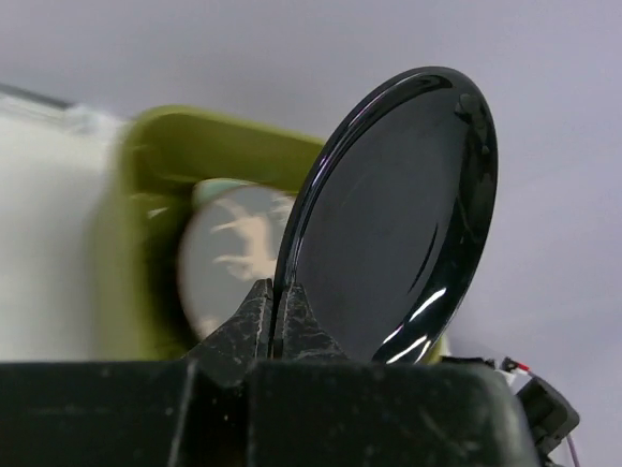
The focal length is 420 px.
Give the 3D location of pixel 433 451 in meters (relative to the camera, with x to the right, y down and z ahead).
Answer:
(0.009, 0.016, 0.030)

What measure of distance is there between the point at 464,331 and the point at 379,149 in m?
0.780

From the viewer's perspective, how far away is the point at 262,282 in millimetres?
138

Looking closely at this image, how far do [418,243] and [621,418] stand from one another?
2.194 ft

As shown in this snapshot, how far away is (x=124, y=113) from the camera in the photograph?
48.6cm

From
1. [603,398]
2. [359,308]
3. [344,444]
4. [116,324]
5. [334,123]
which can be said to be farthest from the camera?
[603,398]

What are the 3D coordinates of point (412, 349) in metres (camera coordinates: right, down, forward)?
(0.057, 0.065, 0.235)

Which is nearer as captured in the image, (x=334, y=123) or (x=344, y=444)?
(x=344, y=444)

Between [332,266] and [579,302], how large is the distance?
0.715 metres

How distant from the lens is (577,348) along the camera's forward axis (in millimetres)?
716

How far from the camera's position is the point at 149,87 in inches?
17.72

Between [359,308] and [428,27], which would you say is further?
[428,27]

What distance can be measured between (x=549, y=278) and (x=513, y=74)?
42.7 cm

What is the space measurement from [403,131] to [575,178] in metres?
0.718

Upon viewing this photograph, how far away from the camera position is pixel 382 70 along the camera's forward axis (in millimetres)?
466

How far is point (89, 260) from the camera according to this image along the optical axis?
42.4 cm

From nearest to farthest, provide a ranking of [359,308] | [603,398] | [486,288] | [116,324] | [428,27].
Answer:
1. [359,308]
2. [116,324]
3. [428,27]
4. [603,398]
5. [486,288]

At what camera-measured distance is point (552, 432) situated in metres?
0.552

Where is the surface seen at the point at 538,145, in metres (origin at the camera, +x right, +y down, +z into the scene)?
(0.348, -0.134, 0.654)

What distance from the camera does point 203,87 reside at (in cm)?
45.7

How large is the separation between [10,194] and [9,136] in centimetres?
6.4

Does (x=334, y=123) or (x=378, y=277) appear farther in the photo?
(x=334, y=123)

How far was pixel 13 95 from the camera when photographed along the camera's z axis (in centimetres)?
42.8
